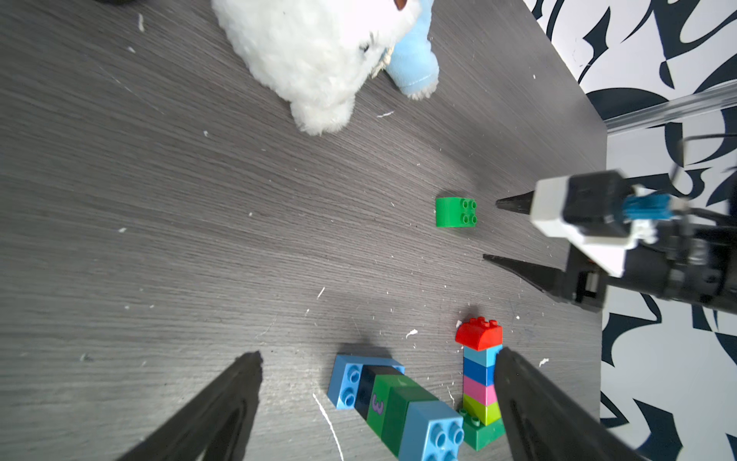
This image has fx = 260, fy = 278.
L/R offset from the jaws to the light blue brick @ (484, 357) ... 123 mm right.
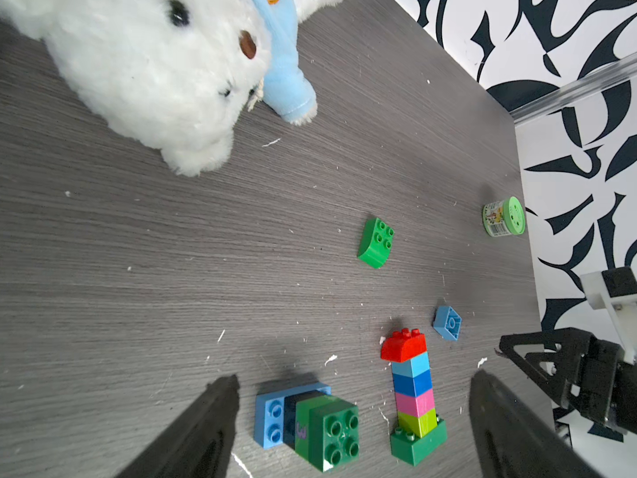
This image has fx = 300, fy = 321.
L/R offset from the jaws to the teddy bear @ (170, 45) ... 99 mm left.
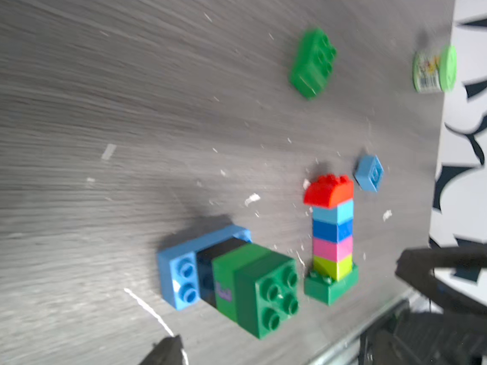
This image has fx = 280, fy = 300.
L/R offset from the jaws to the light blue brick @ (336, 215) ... 62 mm right.
